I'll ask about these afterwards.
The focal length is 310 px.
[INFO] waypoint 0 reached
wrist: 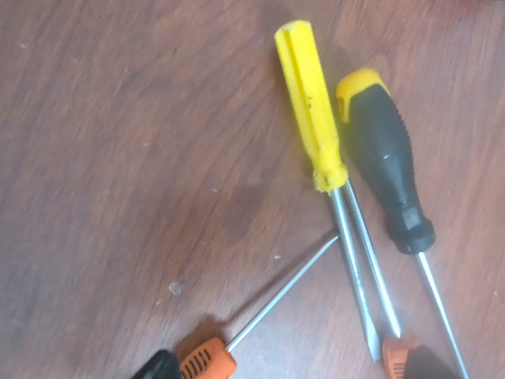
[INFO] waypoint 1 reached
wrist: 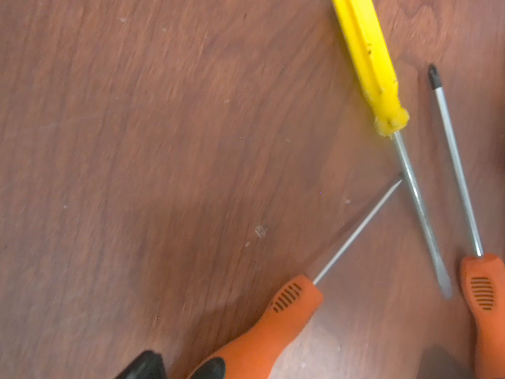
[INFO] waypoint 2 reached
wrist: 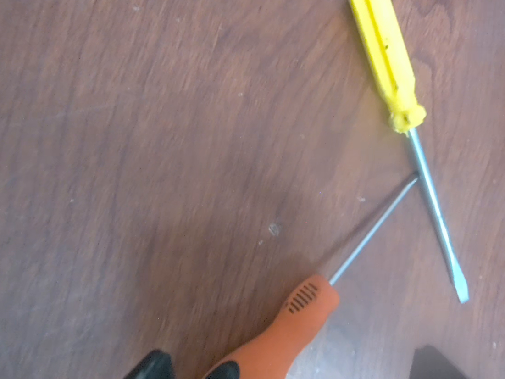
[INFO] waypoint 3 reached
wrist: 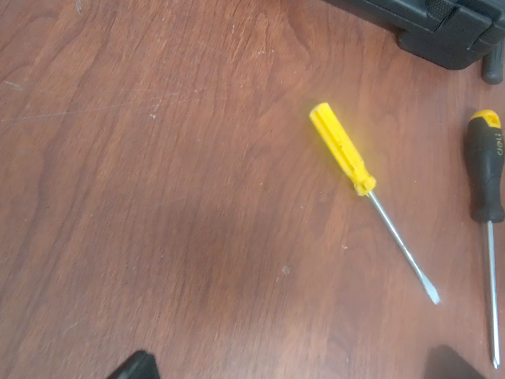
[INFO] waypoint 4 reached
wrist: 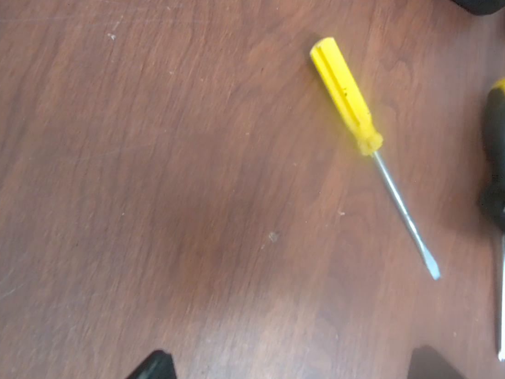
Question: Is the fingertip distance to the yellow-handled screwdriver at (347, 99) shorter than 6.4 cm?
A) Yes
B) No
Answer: B

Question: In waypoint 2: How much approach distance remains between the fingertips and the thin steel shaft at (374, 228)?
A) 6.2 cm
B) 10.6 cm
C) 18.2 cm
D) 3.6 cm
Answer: A

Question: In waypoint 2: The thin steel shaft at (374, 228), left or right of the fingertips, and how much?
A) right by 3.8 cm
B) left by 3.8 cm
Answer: A

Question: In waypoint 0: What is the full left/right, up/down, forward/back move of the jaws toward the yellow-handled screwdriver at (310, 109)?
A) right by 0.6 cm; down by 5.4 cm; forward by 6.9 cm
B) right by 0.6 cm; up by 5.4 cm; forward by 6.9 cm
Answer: B

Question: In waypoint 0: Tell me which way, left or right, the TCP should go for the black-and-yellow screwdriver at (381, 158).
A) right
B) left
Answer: A

